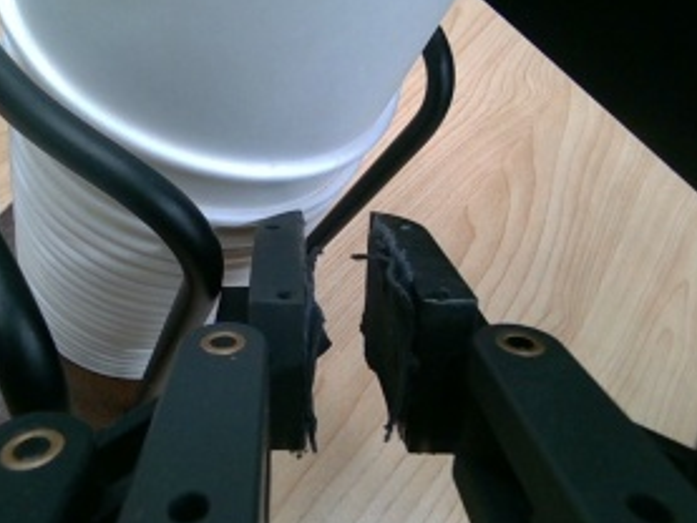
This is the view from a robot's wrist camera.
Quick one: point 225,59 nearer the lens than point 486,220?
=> Yes
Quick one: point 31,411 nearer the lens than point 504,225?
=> Yes
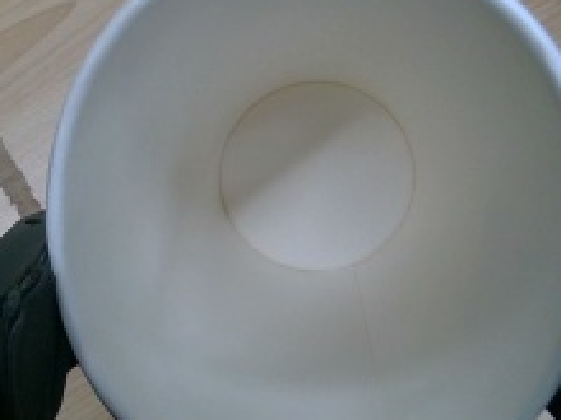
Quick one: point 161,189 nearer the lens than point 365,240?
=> Yes
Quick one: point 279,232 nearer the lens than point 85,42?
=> Yes
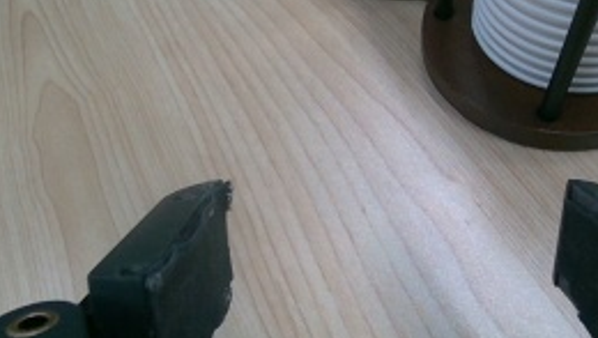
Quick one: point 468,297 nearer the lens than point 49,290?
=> Yes
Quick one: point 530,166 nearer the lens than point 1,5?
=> Yes
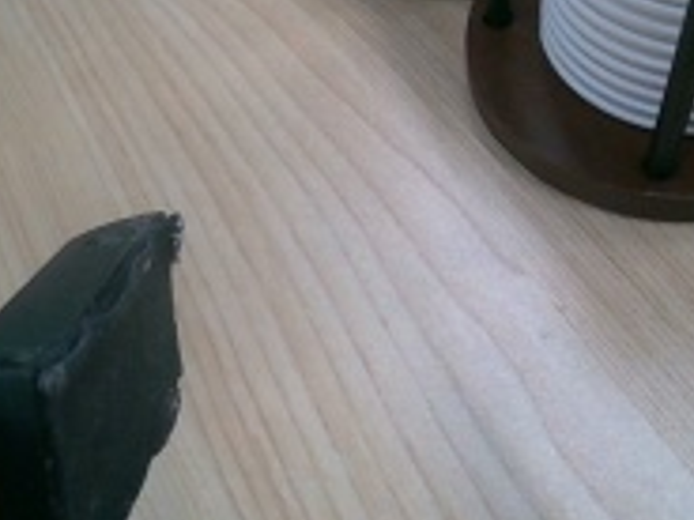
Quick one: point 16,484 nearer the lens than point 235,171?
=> Yes
